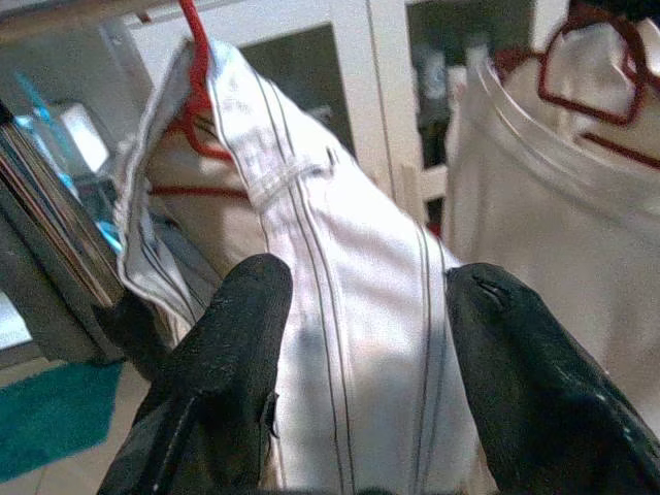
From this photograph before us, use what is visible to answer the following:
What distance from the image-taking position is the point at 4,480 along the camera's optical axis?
1.018m

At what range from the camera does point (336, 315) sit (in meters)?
0.142

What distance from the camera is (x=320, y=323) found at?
142 mm

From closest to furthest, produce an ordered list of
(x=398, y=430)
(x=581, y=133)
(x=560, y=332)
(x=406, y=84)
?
1. (x=560, y=332)
2. (x=398, y=430)
3. (x=581, y=133)
4. (x=406, y=84)

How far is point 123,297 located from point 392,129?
64.9 cm

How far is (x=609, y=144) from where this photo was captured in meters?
0.283

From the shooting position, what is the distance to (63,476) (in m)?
0.992

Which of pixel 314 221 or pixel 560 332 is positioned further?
pixel 314 221

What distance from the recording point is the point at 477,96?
1.070 ft

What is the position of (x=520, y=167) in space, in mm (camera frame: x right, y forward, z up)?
(137, 309, 59)

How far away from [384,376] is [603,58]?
268 millimetres

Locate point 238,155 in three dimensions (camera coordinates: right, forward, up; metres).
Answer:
(-0.038, 0.166, 0.036)

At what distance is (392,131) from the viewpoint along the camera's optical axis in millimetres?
801

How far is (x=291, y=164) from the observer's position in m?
0.160

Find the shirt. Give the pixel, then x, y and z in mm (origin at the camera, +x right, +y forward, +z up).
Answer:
(351, 310), at (6, 143, -22)

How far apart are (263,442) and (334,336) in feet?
0.219

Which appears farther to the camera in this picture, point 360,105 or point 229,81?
point 360,105
